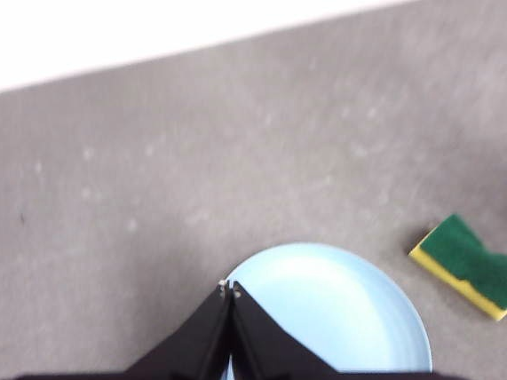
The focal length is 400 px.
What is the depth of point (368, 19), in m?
0.798
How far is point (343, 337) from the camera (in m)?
0.389
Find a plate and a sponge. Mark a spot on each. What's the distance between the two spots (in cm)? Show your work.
Plate: pixel (338, 311), depth: about 40.6 cm
Sponge: pixel (463, 265), depth: about 42.1 cm
Gap in the image plane: about 14.0 cm
Depth gap = 42.1 - 40.6 = 1.5 cm
Total distance = sqrt(gap in the image plane^2 + depth gap^2) = sqrt(14.0^2 + 1.5^2) = 14.1 cm
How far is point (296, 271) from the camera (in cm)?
43.1
